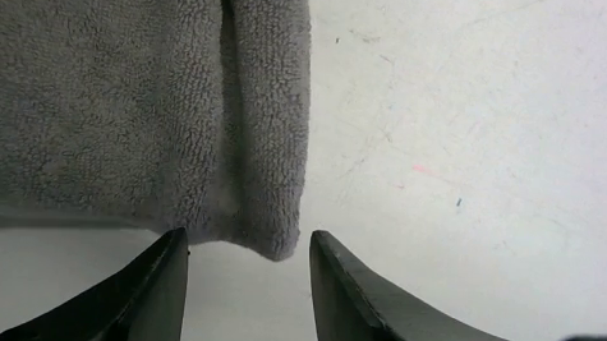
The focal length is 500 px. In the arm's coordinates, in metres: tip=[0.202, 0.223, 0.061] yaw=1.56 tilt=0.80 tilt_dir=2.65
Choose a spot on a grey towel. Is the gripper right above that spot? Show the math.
Grey towel: pixel (70, 44)
Spot straight below the gripper: (218, 223)
Gap right in the image ≈ -0.043 m
Gap up in the image ≈ 0.059 m
Image right, in the arm's axes = (cos(yaw), sin(yaw)) = (cos(1.56), sin(1.56)) = (0.011, 1.000)
Image up, in the arm's axes = (-sin(yaw), cos(yaw)) = (-1.000, 0.011)
Move = gap right × image right + gap up × image up = -0.043 × (0.011, 1.000) + 0.059 × (-1.000, 0.011) = (-0.059, -0.042) m
New position = tip + move = (0.202, 0.223) + (-0.059, -0.042) = (0.143, 0.181) m
Distance to move = √((-0.059)² + (-0.042)²) = 0.072 m
Lined up (within 0.02 m)? 0.072 ≥ 0.02, so no
